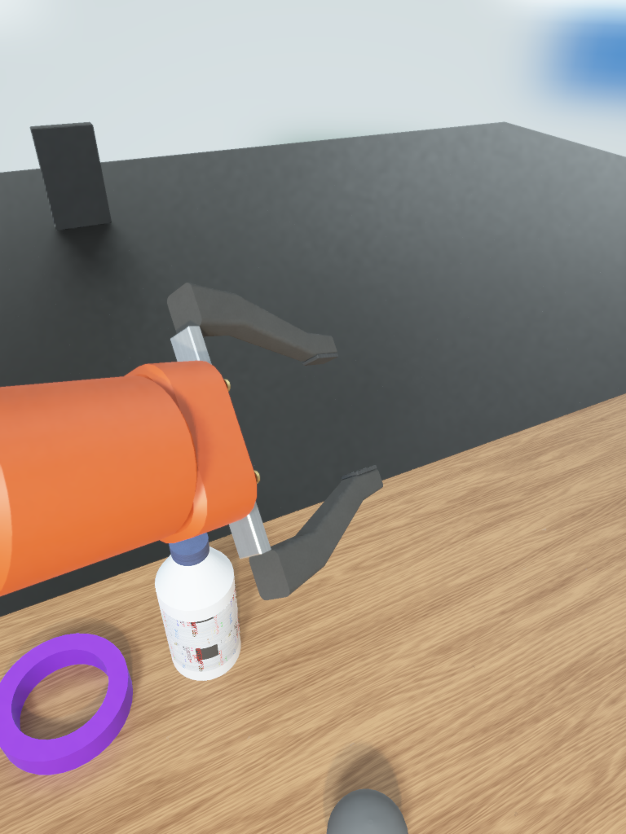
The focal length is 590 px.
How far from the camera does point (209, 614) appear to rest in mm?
466

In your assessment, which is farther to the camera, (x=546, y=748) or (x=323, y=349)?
(x=546, y=748)

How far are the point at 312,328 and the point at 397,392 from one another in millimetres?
518

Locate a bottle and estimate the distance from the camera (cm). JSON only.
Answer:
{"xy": [199, 608], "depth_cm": 45.8}

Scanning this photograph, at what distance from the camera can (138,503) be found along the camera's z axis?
0.160 meters

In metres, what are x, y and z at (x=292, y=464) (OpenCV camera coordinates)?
(-0.060, 0.138, 1.697)

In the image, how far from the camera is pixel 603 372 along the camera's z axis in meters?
2.118

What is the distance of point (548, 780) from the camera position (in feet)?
1.515

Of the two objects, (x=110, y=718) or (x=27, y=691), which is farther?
(x=27, y=691)

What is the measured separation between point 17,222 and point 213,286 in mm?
1390

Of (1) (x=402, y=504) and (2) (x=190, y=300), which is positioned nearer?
(2) (x=190, y=300)

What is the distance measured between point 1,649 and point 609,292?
276.9 cm

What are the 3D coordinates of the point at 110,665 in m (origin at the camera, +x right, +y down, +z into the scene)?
(-0.174, 0.214, 0.505)

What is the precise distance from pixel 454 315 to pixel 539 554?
192.3 centimetres

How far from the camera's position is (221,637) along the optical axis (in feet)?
1.617

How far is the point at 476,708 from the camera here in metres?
0.505

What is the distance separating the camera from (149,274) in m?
2.712

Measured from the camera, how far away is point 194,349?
0.214m
